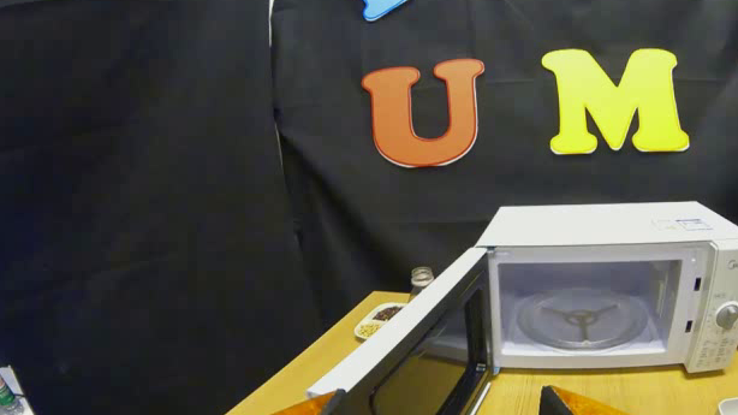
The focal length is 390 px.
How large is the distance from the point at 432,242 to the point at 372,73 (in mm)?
521

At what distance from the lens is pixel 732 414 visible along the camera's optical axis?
24.6cm

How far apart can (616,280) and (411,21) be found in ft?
2.82

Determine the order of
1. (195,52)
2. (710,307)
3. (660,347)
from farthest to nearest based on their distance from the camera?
1. (195,52)
2. (660,347)
3. (710,307)

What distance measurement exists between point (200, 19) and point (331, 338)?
3.094 feet

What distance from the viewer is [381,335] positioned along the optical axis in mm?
306

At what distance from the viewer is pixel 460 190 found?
0.91 m

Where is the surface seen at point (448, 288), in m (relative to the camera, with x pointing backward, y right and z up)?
(-0.395, 0.084, -0.098)

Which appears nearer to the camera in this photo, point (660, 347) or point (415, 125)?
point (660, 347)

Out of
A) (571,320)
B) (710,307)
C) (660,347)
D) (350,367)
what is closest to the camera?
(350,367)

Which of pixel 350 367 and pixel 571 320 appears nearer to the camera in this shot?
pixel 350 367

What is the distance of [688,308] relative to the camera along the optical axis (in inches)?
14.85

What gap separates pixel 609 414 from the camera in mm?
95

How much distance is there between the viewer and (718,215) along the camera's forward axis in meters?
0.42

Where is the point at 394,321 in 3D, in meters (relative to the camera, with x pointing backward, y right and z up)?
(-0.331, 0.020, -0.116)

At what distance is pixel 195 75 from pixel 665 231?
1049mm

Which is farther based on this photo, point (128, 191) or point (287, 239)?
point (287, 239)

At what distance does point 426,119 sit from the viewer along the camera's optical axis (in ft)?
3.03

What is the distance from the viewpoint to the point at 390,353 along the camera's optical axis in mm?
279

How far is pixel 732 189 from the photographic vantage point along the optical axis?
1.966 feet

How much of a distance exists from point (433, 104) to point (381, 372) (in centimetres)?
79.0

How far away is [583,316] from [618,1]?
86.5cm

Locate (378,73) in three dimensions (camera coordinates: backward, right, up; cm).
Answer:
(-95.1, 1.0, 39.4)
